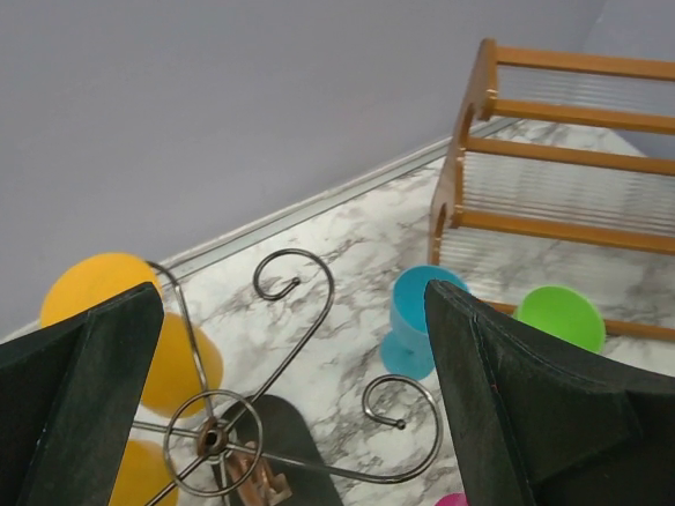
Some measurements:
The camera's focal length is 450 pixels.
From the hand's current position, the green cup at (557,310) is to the right.
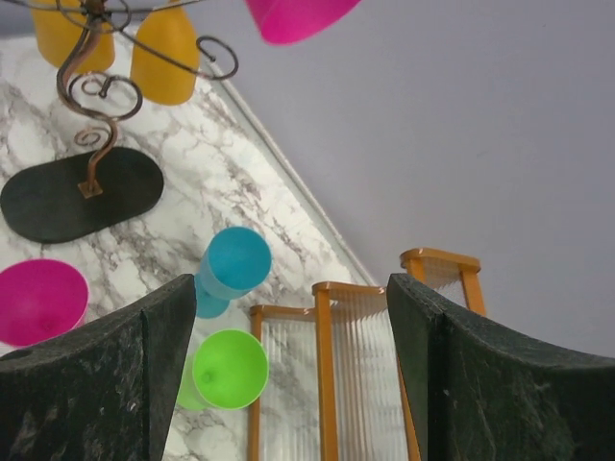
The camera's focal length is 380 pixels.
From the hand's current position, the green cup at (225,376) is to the left.
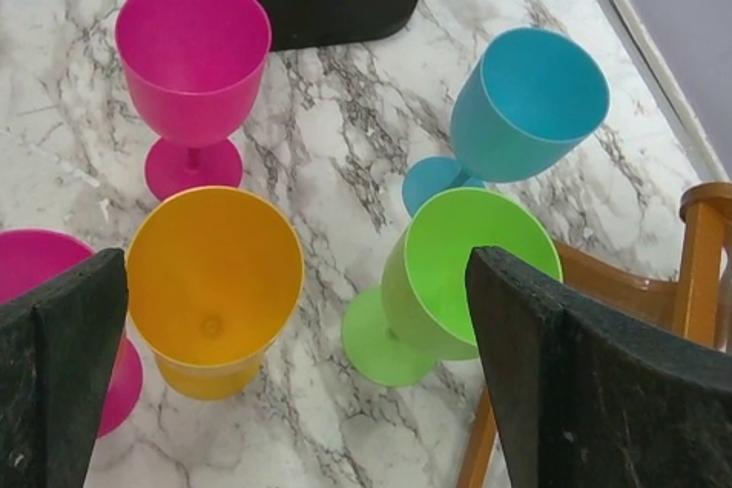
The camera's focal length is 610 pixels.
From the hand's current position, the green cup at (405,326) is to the right.
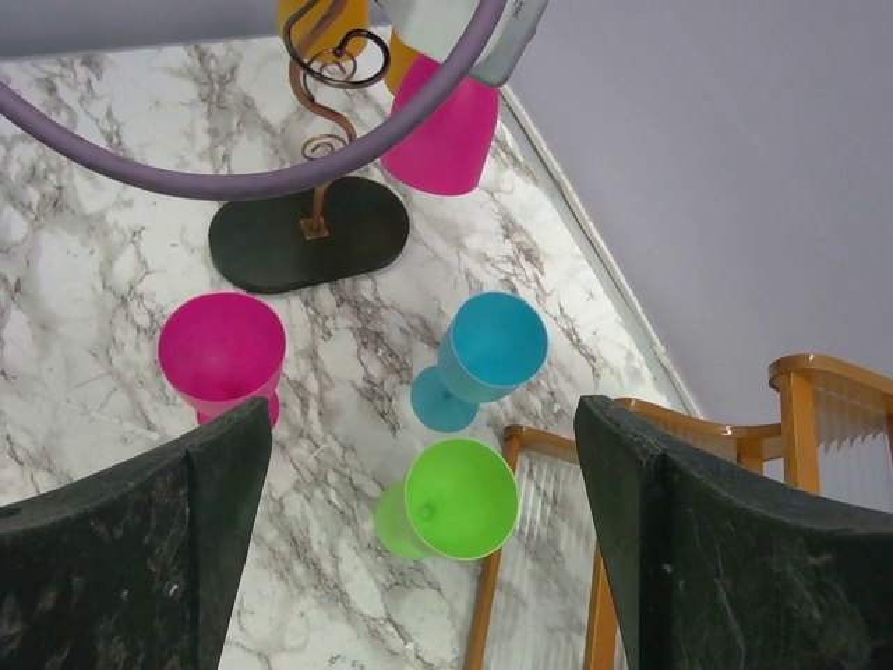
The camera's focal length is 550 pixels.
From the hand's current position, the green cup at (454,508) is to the right.
